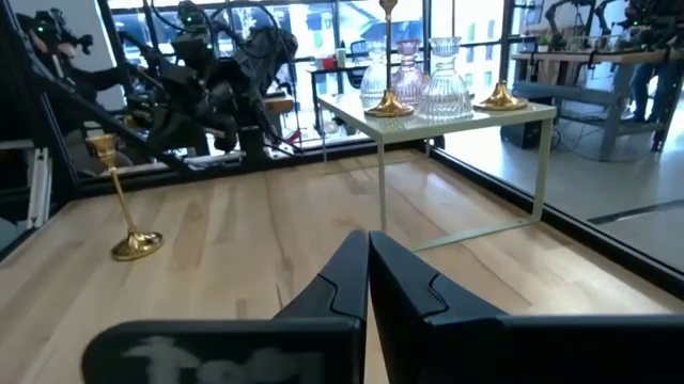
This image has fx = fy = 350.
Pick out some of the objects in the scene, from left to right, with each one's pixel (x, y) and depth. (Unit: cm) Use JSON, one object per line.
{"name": "gold candlestick holder", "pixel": [137, 244], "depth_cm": 46.8}
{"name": "small white metal table", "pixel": [384, 131], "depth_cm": 37.6}
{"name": "gold candlestick holder", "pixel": [389, 106], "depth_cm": 45.0}
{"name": "clear glass vase", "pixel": [408, 83], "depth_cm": 50.2}
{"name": "clear glass vase", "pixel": [446, 97], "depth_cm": 40.5}
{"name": "gold candlestick holder", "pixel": [500, 99], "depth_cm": 43.6}

